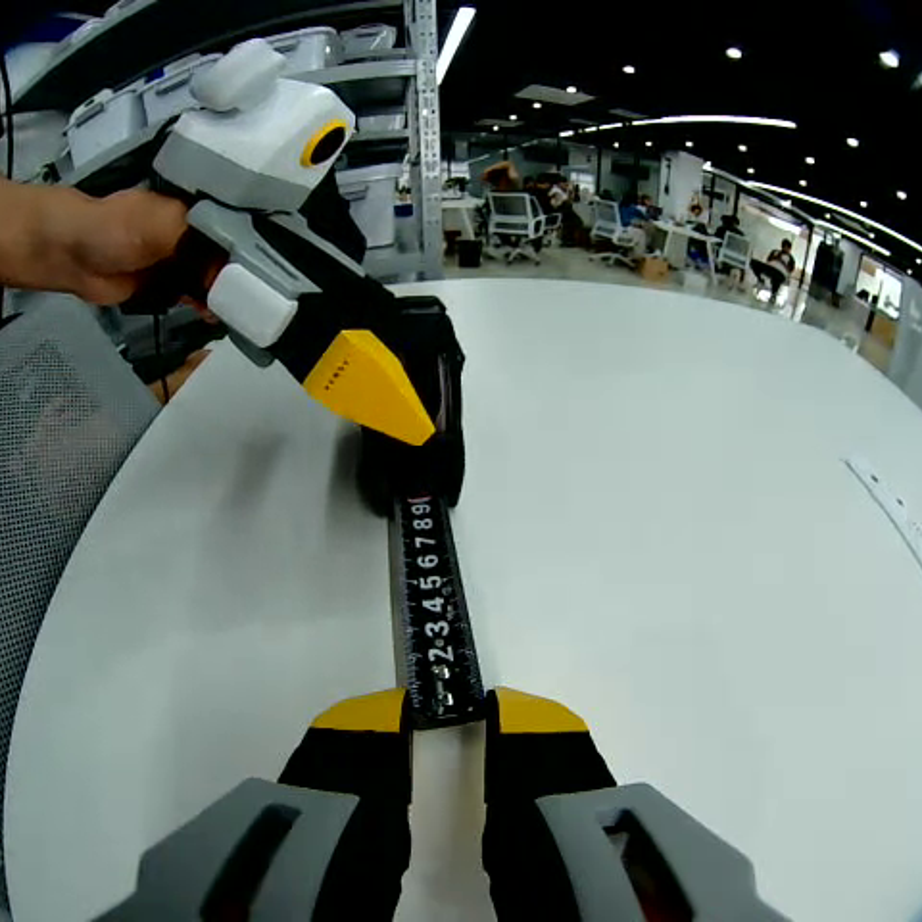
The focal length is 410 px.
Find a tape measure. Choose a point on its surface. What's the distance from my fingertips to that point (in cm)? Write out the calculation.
Where the fingertips would meet: pixel (463, 676), depth ≈ 12.5 cm
Tape measure: pixel (442, 680), depth ≈ 11.2 cm
Ahead = object depth - fingertip depth = 11.2 - 12.5 = -1.3 cm
Right of the fingertips ≈ -0.7 cm
Down from the fingertips ≈ -0.5 cm
Straight-line distance = sqrt(ahead^2 + right^2 + down^2) = sqrt((-1.3)^2 + (-0.7)^2 + (-0.5)^2) = 1.6 cm
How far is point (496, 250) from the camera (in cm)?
388.4
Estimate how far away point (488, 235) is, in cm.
382.6
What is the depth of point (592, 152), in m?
3.785
